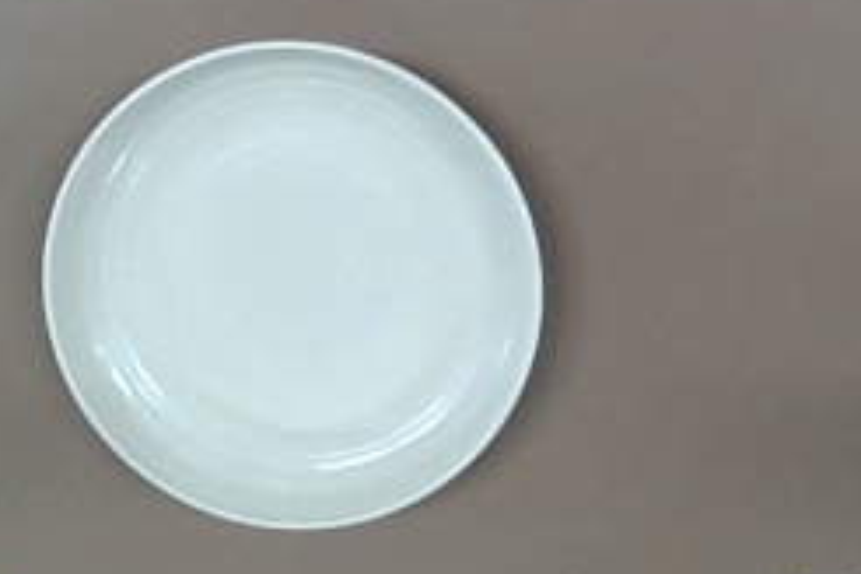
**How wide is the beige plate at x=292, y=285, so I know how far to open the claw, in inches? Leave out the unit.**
7.9

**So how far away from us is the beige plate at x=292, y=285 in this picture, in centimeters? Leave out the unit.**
55.3

